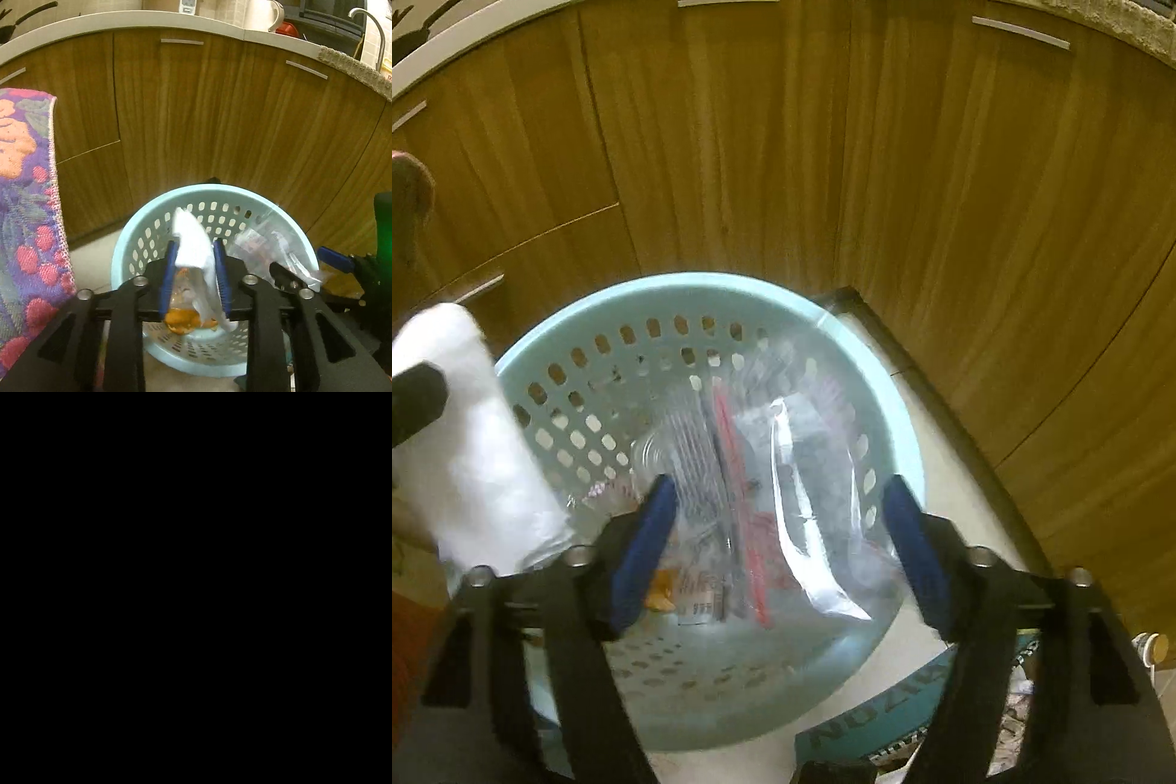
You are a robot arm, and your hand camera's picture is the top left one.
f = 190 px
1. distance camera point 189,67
Depth: 48.2 cm.
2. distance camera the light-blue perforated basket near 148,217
Depth: 25.0 cm.
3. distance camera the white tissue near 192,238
Depth: 12.2 cm.
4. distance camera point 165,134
Depth: 61.5 cm.
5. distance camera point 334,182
Depth: 45.2 cm.
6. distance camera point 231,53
Depth: 50.9 cm.
